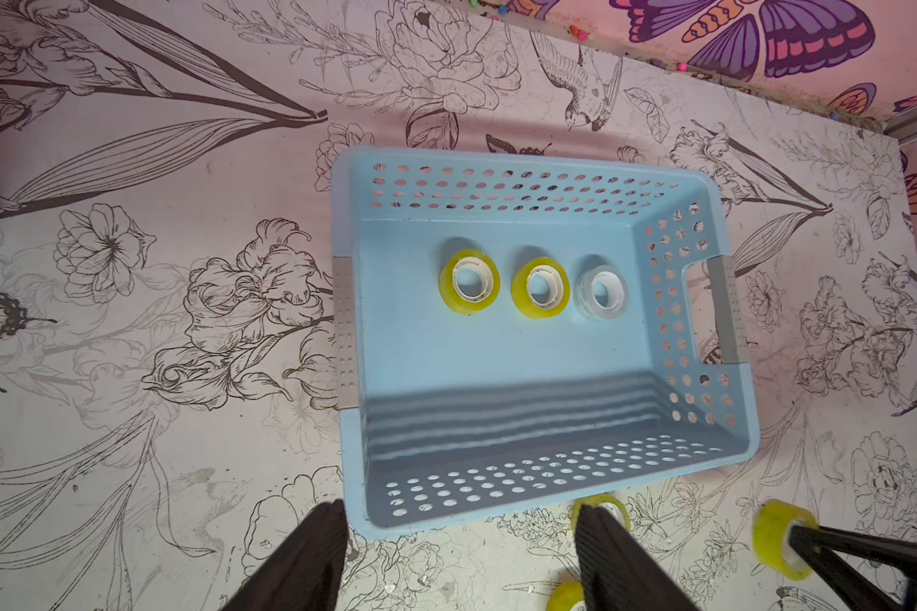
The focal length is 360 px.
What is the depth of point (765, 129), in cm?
43.9
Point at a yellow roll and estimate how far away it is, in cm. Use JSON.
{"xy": [540, 267], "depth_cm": 31.2}
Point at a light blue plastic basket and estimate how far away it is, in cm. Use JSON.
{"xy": [500, 411], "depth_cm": 30.3}
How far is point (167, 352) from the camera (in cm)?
24.8
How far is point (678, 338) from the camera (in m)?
0.320
